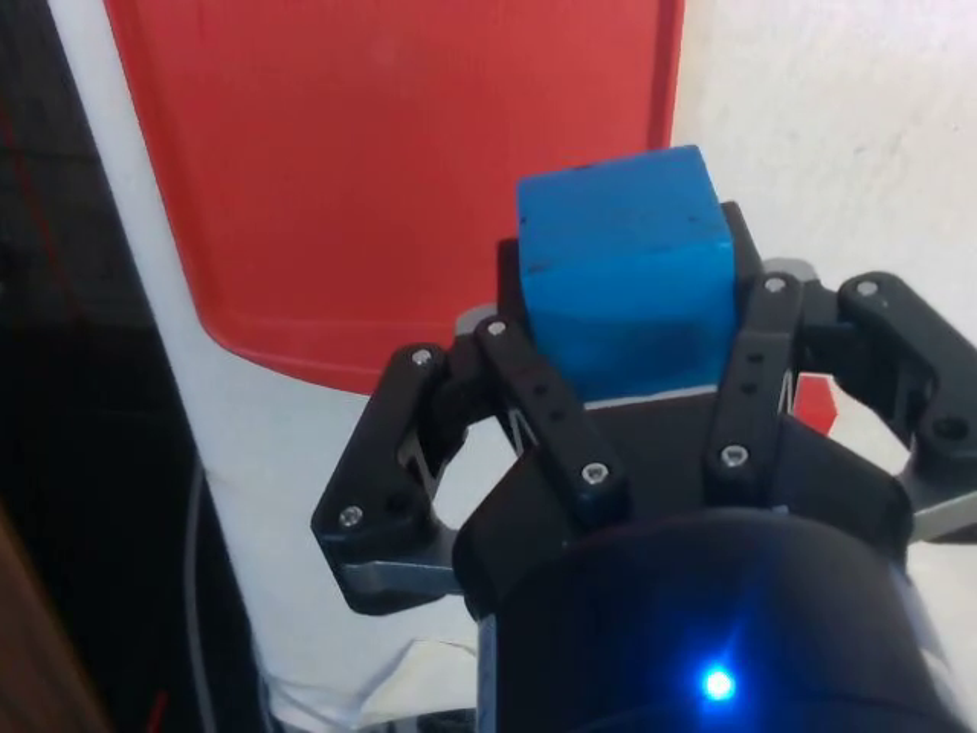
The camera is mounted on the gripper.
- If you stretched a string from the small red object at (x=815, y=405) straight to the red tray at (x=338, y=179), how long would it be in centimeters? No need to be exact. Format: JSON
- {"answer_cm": 30}
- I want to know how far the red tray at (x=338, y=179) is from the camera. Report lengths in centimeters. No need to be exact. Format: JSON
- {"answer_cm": 49}
